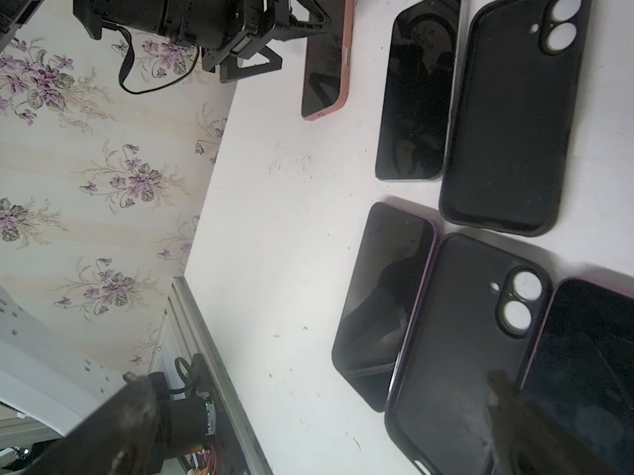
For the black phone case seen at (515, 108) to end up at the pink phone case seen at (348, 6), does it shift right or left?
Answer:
left
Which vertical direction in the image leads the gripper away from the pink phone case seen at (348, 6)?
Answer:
down
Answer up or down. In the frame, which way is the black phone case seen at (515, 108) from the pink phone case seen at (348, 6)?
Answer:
down
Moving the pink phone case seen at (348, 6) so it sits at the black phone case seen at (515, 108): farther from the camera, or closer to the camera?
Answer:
closer
